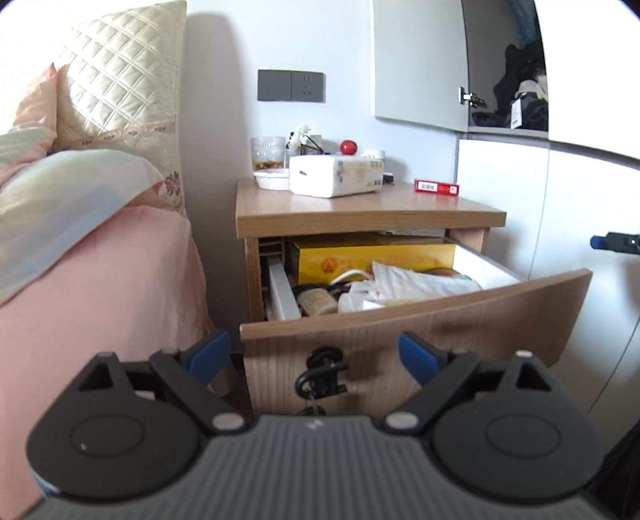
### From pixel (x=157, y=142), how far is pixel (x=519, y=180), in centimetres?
88.0 centimetres

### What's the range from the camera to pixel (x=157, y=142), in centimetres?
50.0 centimetres

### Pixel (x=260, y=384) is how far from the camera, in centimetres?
17.0 centimetres

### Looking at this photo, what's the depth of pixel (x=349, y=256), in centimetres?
39.5 centimetres

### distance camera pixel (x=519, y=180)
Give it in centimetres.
63.5 centimetres

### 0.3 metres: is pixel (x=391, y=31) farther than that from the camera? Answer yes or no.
yes

